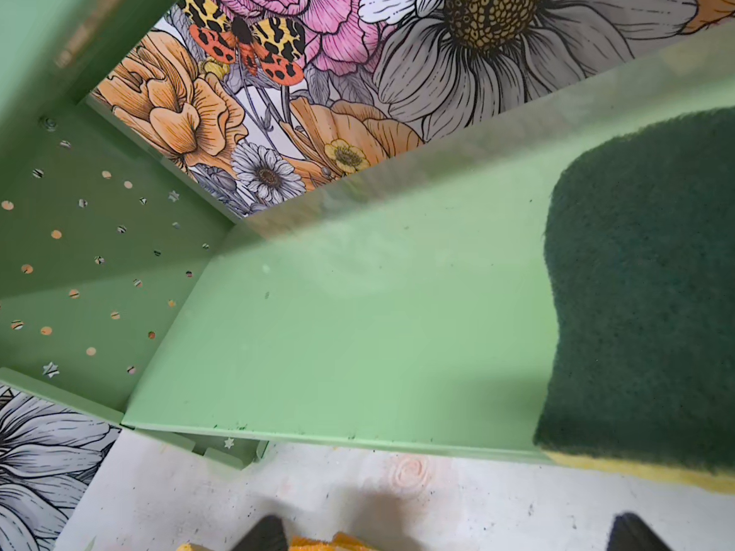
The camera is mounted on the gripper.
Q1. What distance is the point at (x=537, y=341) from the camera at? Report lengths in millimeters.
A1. 151

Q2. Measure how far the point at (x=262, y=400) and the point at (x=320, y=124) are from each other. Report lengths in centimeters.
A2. 42.3

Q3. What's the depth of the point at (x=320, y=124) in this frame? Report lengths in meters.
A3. 0.593

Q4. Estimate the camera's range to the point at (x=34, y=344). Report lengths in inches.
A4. 13.7

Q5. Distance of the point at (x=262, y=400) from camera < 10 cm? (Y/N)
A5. N

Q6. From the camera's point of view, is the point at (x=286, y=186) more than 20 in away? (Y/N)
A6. Y

